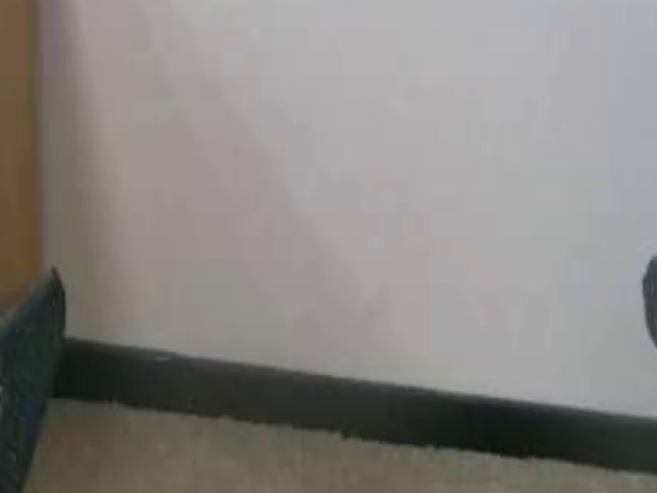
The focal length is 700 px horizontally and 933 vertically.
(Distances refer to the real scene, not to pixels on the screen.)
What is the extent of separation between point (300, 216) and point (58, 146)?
0.235m

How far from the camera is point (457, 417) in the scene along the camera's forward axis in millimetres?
751

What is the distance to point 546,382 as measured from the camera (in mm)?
744

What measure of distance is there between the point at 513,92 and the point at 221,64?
0.868 ft

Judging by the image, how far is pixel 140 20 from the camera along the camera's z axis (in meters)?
0.615

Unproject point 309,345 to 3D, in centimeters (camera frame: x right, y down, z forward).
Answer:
(-2.2, 7.7, 72.7)

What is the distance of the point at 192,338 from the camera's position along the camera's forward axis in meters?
0.715

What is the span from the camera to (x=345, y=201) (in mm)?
674

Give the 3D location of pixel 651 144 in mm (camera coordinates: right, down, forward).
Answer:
(298, -70, 662)

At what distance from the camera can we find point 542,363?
29.00 inches

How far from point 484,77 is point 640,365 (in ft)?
0.967

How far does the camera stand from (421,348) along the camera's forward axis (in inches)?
28.50

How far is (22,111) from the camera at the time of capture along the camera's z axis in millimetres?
599

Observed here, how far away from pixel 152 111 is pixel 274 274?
16.9 centimetres

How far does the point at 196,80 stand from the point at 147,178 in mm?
88

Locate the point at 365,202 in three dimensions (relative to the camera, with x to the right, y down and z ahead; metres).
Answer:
(0.034, -0.032, 0.675)

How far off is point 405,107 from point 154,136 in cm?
23.3

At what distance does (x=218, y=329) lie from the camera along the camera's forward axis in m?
0.713
